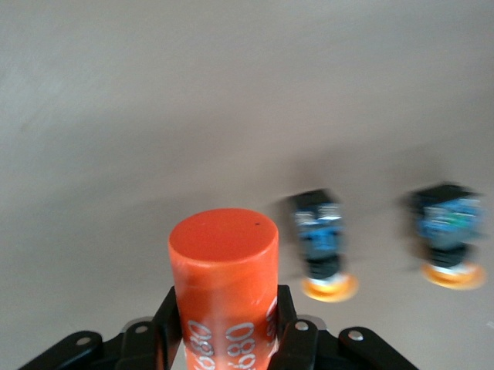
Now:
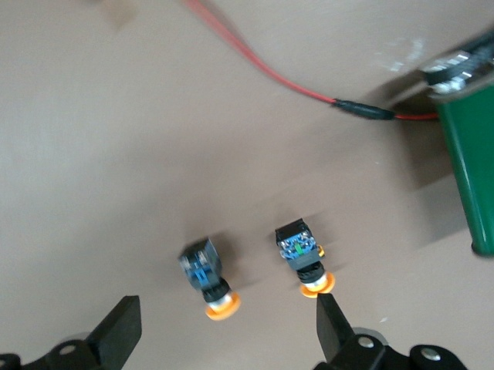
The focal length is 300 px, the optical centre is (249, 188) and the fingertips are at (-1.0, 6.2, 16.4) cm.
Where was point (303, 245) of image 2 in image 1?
[468, 216]
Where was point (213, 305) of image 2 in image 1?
[320, 282]
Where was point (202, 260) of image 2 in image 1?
[327, 218]
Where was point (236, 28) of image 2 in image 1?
out of view
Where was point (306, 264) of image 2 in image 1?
[457, 243]
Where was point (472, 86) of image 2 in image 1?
out of view
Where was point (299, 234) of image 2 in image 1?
[464, 199]
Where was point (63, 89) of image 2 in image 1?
out of view
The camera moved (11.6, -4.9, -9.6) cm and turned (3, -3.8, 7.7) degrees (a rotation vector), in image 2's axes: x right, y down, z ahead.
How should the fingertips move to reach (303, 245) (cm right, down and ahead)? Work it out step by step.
Match in image 1: (468, 216)
Lens distortion: small
With the camera's turn undone = (468, 216) rotated by (-3, 3.8, -7.7) degrees = (504, 201)
Shift in x = 504 - 303 = 201 px
Pixels from centre = 504 - 249 = 255 px
Depth = (focal length * move right - pixels from centre * move ahead) / shift = (300 * 11.6 - 255 * (-9.6)) / 201 = (3480 - (-2448)) / 201 = 5928 / 201 = 29.5 cm
Right of the camera = (x - centre x) * depth / focal length = (303 - 249) * 29.5 / 300 = 5.3 cm
Down from the camera = (y - centre y) * depth / focal length = (245 - 188) * 29.5 / 300 = 5.6 cm
Offset = (right, down, depth) - fingertips = (5.3, 5.6, 29.5) - (-1.0, 6.2, 16.4) = (6.3, -0.6, 13.1) cm
Between the fingers? no
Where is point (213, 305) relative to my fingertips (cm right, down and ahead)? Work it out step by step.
Match in image 1: (320, 282)
Lens distortion: small
With the camera's turn undone = (320, 282) rotated by (-3, 3.8, -7.7) degrees = (356, 289)
Shift in x = 356 - 213 = 143 px
Pixels from centre = 356 - 249 = 107 px
Depth = (focal length * move right - pixels from centre * move ahead) / shift = (300 * 11.6 - 107 * (-9.6)) / 143 = (3480 - (-1027.2)) / 143 = 4507.2 / 143 = 31.5 cm
Right of the camera = (x - centre x) * depth / focal length = (213 - 249) * 31.5 / 300 = -3.8 cm
Down from the camera = (y - centre y) * depth / focal length = (305 - 188) * 31.5 / 300 = 12.3 cm
Offset = (right, down, depth) - fingertips = (-3.8, 12.3, 31.5) - (-1.0, 6.2, 16.4) = (-2.8, 6.1, 15.1) cm
Between the fingers? no
